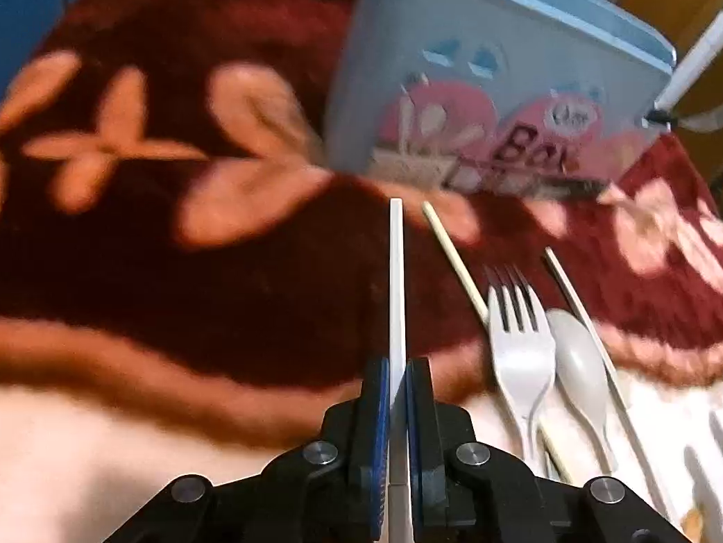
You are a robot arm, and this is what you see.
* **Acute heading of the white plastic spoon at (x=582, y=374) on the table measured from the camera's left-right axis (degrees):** 77
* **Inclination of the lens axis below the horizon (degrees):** 57
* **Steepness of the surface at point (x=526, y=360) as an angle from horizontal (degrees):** 11
